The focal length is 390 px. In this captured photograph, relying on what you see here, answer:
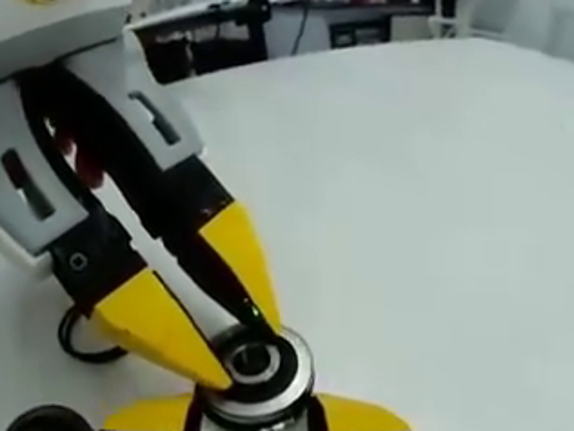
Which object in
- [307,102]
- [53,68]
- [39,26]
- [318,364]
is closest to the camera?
[39,26]

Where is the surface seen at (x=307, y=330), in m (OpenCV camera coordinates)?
(0.009, 0.050, 0.161)

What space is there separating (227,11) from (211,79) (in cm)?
15.5

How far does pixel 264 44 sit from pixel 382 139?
54.7 centimetres

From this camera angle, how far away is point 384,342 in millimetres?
153

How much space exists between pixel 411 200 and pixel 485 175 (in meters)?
0.078

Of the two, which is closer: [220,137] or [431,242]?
[431,242]

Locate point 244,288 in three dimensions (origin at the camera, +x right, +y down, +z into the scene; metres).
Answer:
(-0.014, 0.024, 0.126)

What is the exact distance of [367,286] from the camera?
18.2cm

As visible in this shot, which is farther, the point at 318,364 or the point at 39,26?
the point at 318,364

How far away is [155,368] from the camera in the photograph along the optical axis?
0.477 ft

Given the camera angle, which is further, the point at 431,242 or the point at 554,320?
the point at 431,242

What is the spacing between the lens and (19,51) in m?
0.085

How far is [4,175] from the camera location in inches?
3.52

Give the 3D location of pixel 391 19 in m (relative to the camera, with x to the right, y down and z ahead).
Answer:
(0.635, -1.144, 1.997)

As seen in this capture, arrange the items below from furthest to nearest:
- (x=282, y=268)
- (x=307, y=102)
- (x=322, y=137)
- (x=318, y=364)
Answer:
(x=307, y=102) → (x=322, y=137) → (x=282, y=268) → (x=318, y=364)

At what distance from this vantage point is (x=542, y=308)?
15.7 centimetres

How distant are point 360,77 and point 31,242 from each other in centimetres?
48.9

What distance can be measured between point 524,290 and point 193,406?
0.165 m

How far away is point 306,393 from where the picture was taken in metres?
0.120

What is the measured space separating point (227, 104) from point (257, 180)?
7.63 inches

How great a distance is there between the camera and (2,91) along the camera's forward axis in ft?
0.304

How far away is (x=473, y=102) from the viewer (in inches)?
16.14
